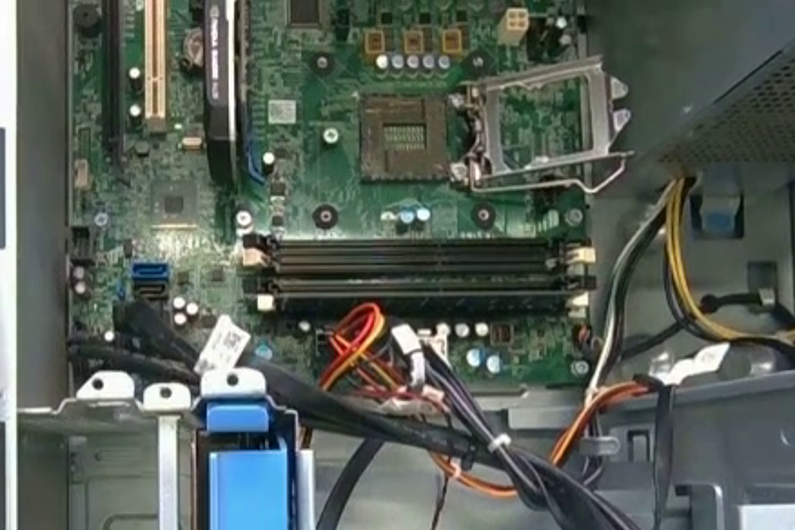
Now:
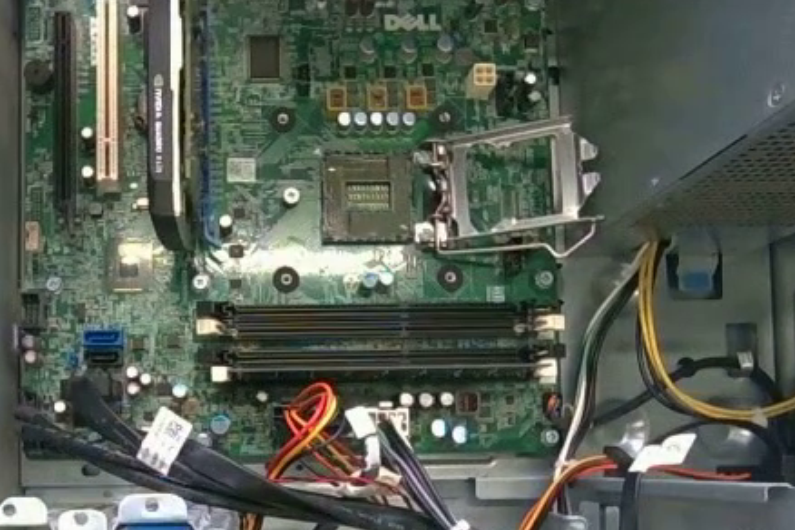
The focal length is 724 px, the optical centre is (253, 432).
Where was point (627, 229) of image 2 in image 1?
[654, 166]
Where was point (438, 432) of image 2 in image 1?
[473, 362]
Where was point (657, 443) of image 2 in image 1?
[691, 357]
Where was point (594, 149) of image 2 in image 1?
[624, 88]
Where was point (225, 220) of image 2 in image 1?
[268, 158]
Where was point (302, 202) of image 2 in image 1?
[340, 142]
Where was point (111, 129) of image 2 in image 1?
[159, 69]
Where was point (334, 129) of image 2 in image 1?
[372, 73]
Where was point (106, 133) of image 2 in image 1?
[154, 72]
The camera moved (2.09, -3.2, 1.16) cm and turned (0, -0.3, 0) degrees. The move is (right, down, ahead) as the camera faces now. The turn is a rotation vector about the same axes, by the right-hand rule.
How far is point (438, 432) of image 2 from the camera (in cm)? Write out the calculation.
Match in image 1: (473, 362)
Lens distortion: small
Corrected for the turn = (473, 362) rotated by (0, 0.3, 0) degrees = (477, 362)
Disparity in y = 362 - 432 = -70 px
Pixels from centre = 362 - 432 = -70 px
Depth = (focal length × move down - pixels from centre × move ahead) / disparity = (724 × (-3.2) - (-70) × 1.16) / (-70) = (-2316.8 - (-81.2)) / (-70) = -2235.6 / (-70) = 31.9 cm
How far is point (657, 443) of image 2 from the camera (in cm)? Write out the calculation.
Match in image 1: (691, 357)
Lens distortion: small
Corrected for the turn = (691, 357) rotated by (0, 0.3, 0) degrees = (696, 357)
Disparity in y = 357 - 443 = -86 px
Pixels from centre = 357 - 432 = -75 px
Depth = (focal length × move down - pixels from centre × move ahead) / disparity = (724 × (-3.2) - (-75) × 1.16) / (-86) = (-2316.8 - (-87)) / (-86) = -2229.8 / (-86) = 25.9 cm
